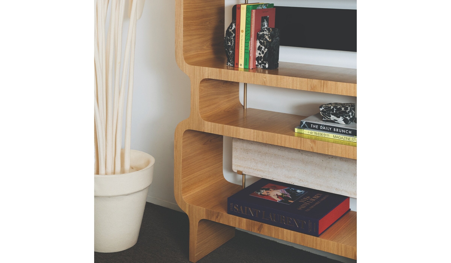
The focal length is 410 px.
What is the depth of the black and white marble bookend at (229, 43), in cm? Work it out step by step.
Edges: (233, 21), (231, 66)
True size ≈ 17.3 cm
Size in the image = √((233 − 231)² + (66 − 21)²) = 45 px
Depth = focal length × true size / size in the image = 410 × 17.3 / 45 = 157.6 cm
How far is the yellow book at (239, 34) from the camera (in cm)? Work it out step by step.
Edges: (251, 3), (235, 67)
True size ≈ 24.4 cm
Size in the image = √((251 − 235)² + (67 − 3)²) = 66 px
Depth = focal length × true size / size in the image = 410 × 24.4 / 66 = 151.6 cm
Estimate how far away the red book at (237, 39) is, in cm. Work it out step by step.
Edges: (238, 4), (236, 67)
True size ≈ 23.6 cm
Size in the image = √((238 − 236)² + (67 − 4)²) = 63 px
Depth = focal length × true size / size in the image = 410 × 23.6 / 63 = 153.6 cm
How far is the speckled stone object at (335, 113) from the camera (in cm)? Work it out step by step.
Edges: (320, 113), (355, 113)
True size ≈ 12.0 cm
Size in the image = 355 − 320 = 35 px
Depth = focal length × true size / size in the image = 410 × 12.0 / 35 = 140.6 cm
